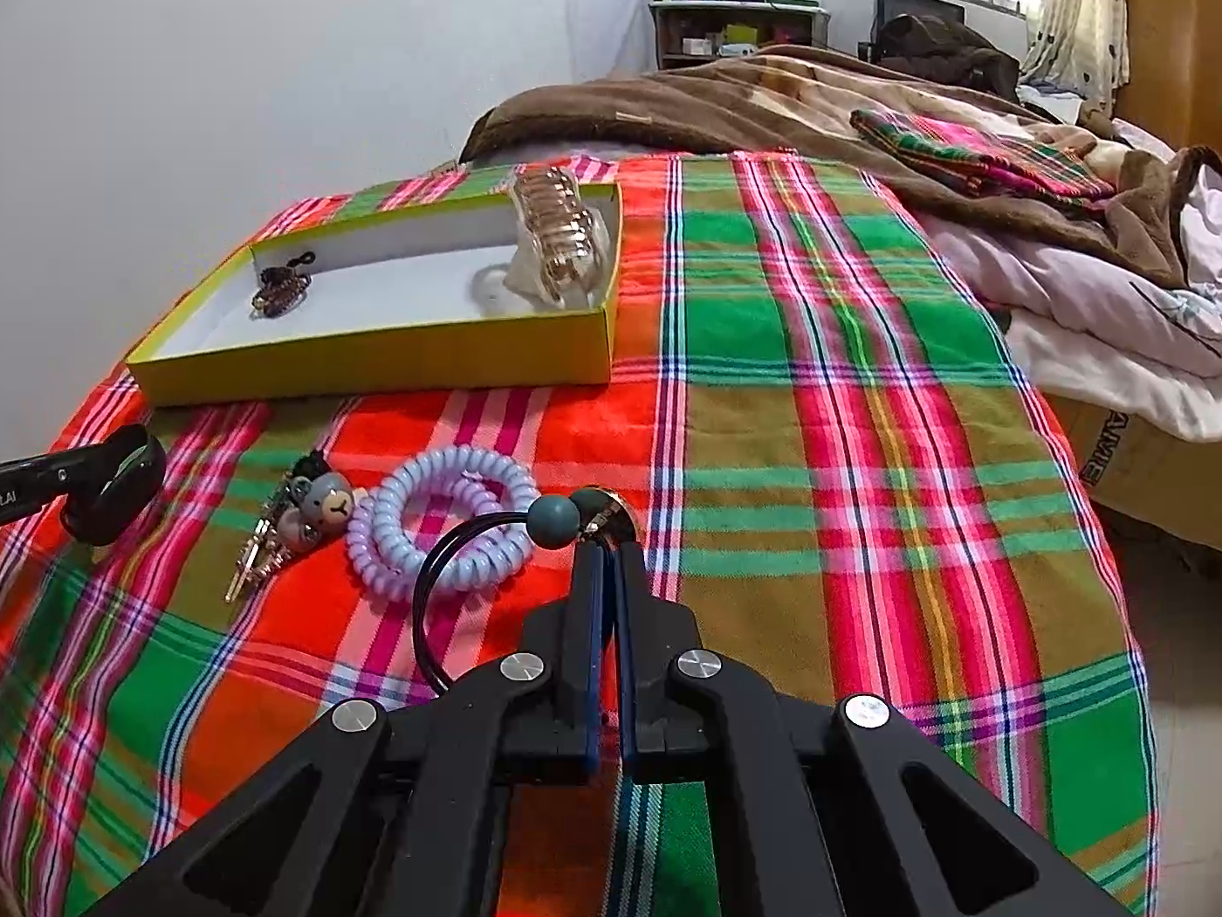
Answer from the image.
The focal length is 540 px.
### If this photo were rotated a quarter turn anticlockwise, which part would the plaid cloth at (831, 451) end up in, top or bottom?
top

### Which half of the frame is the better place to drop a tool that must not touch the part of the plaid cloth at (831, 451), left or right?
left

